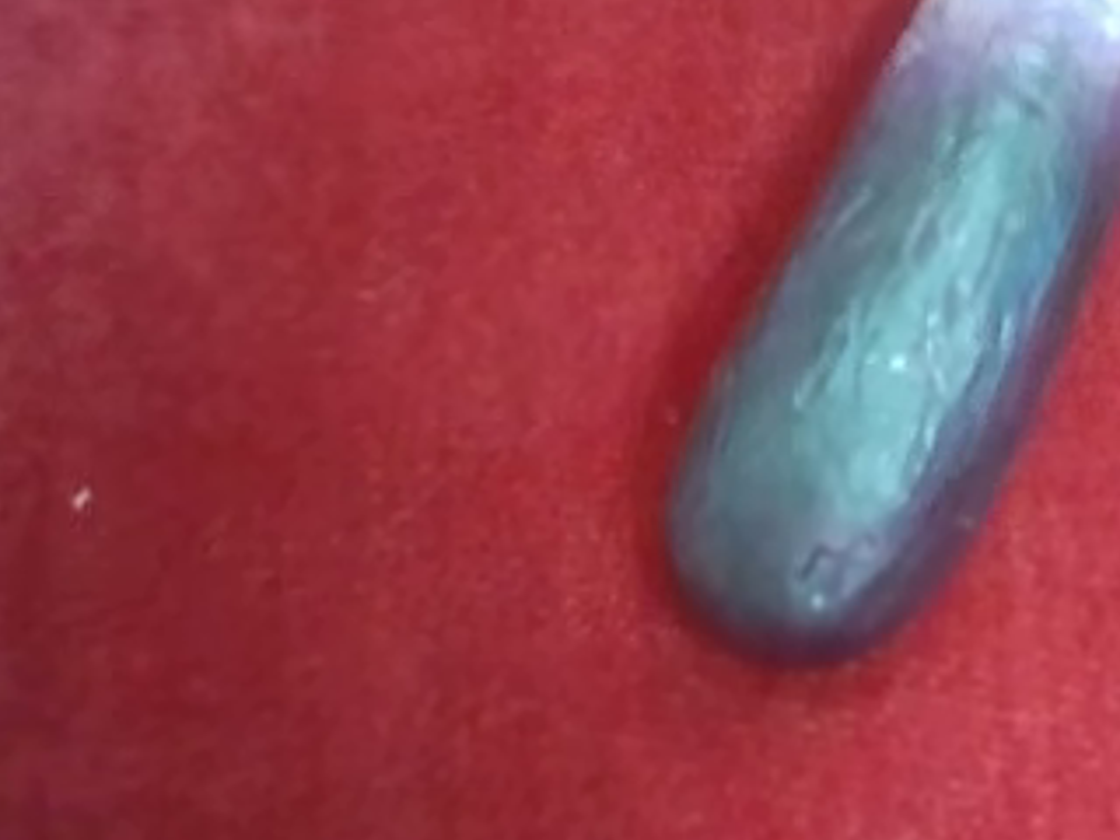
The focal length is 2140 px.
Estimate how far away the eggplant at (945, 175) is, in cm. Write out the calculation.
Actual size ≈ 3.9 cm
Opposite edges: (852, 129), (1097, 251)
Apparent size = √((1097 − 852)² + (251 − 129)²) = 274 px
Distance = focal length × actual size ÷ apparent size = 2140 × 3.9 ÷ 274 = 30.5 cm
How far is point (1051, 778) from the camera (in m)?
0.316
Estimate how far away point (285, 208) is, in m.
0.348
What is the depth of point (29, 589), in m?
0.344
